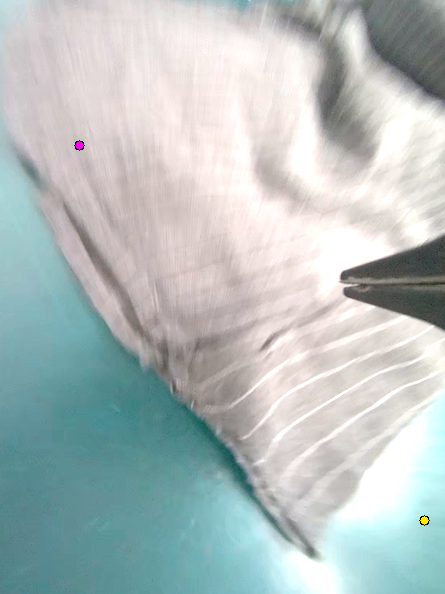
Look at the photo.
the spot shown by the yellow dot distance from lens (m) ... 0.120
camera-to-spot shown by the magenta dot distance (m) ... 0.132
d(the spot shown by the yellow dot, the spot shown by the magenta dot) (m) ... 0.234
